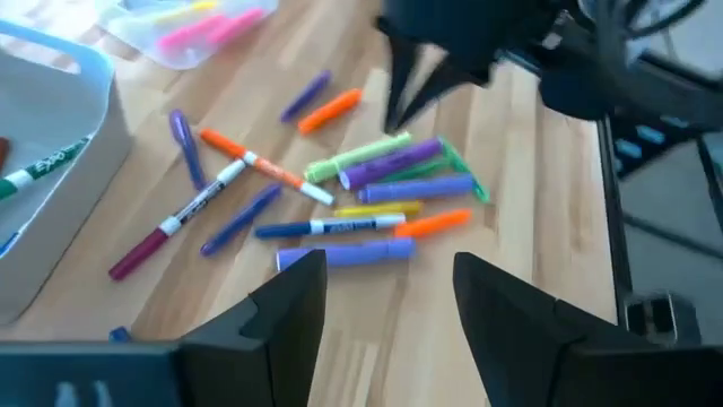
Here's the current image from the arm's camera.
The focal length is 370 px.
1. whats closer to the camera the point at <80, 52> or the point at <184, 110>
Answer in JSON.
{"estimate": "point at <80, 52>"}
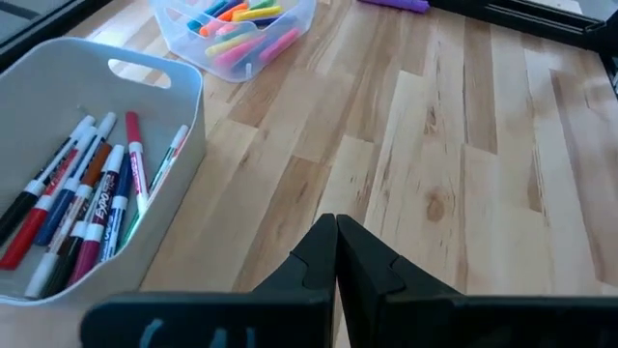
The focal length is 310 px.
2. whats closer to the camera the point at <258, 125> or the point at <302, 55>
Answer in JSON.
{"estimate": "point at <258, 125>"}
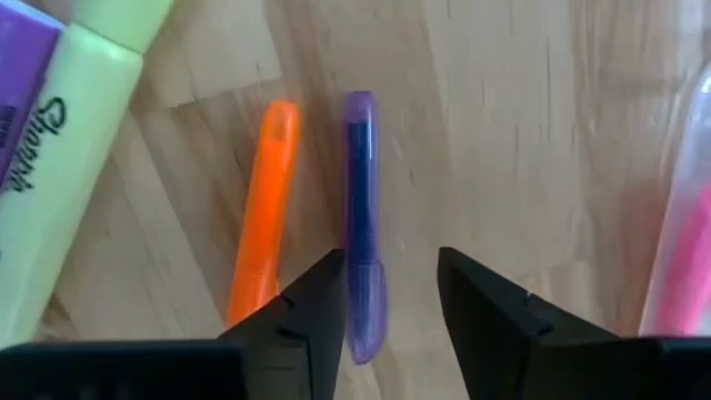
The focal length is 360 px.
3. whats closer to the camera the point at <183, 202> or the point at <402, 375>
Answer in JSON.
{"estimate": "point at <183, 202>"}
